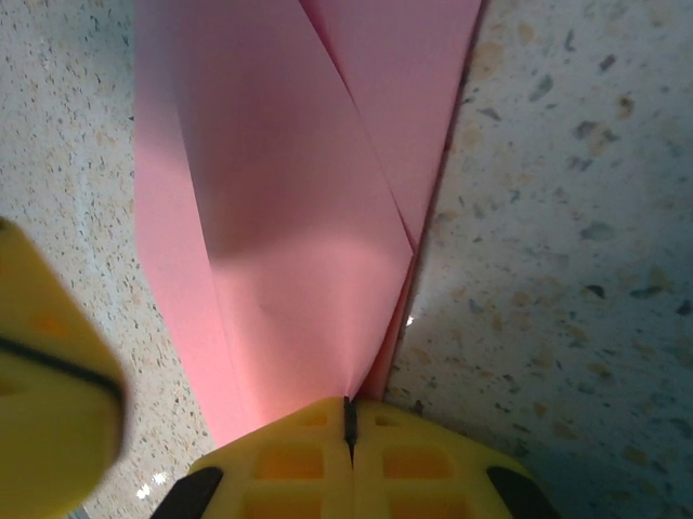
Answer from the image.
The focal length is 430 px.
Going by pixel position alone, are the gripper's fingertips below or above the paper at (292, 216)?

below

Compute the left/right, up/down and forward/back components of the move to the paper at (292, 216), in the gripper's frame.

left: 12mm, up: 44mm, forward: 11mm

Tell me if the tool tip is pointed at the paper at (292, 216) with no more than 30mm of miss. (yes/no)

no

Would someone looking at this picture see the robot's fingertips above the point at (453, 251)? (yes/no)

no

